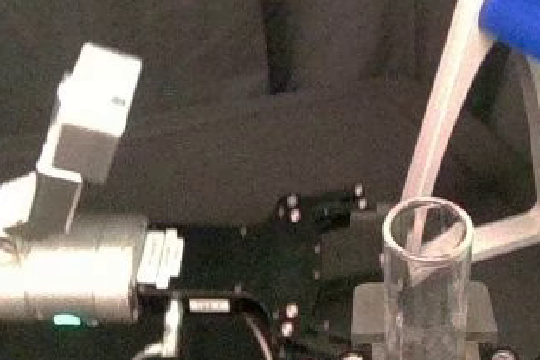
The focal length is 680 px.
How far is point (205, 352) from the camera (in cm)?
46.0
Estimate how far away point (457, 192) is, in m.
0.644
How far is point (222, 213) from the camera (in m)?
0.611
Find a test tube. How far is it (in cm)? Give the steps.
Location: (426, 229)
Edges: (386, 320), (466, 320)
Span in pixels = 466 − 386 = 80 px
Real span ≈ 1.6 cm
Distance from the camera = focal length × real span ÷ span in pixels = 680 × 1.6 ÷ 80 = 13.6 cm
